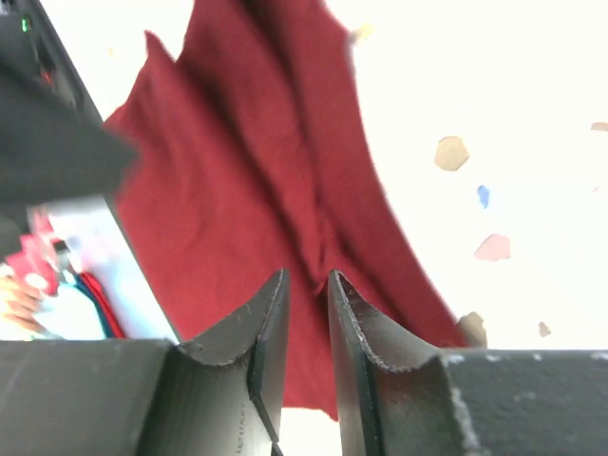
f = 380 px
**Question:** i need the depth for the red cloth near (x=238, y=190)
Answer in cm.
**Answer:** The depth is 21.3 centimetres.

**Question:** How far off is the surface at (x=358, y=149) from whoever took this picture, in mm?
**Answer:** 170 millimetres or so.

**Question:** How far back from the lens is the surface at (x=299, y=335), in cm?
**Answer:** About 22.7 centimetres from the camera.

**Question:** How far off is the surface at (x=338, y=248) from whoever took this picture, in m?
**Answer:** 0.196 metres from the camera.

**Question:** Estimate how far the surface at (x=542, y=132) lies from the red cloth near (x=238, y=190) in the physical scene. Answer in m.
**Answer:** About 0.150 metres, straight-line.

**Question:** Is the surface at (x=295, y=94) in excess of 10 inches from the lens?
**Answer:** no

